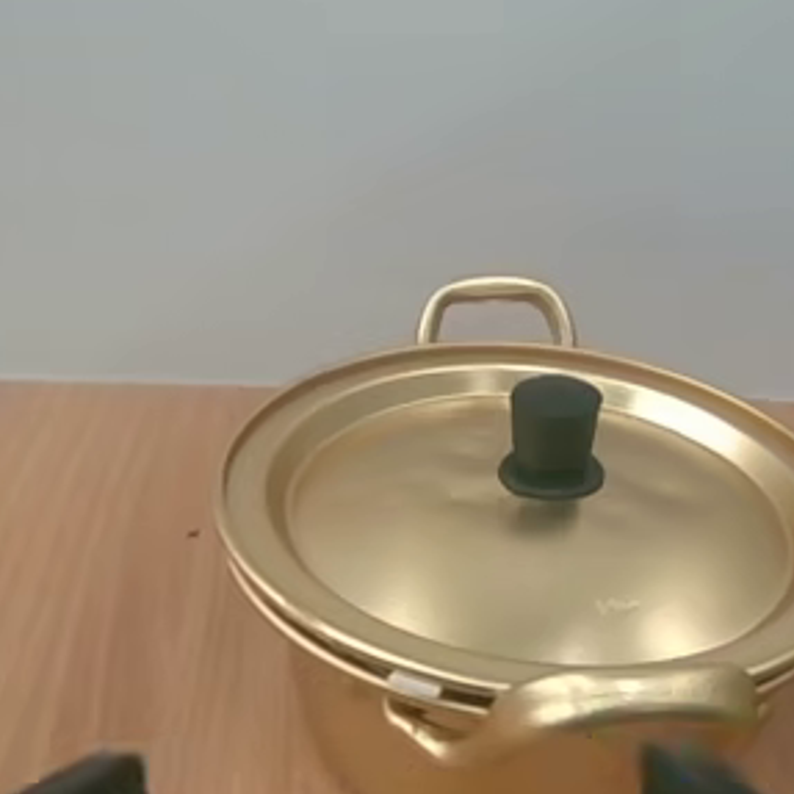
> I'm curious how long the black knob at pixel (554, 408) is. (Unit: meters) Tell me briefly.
Approximately 0.03 m.
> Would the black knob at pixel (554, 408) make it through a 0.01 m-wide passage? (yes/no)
no
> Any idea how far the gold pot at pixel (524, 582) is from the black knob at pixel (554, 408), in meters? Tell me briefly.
Somewhere around 0.05 m.
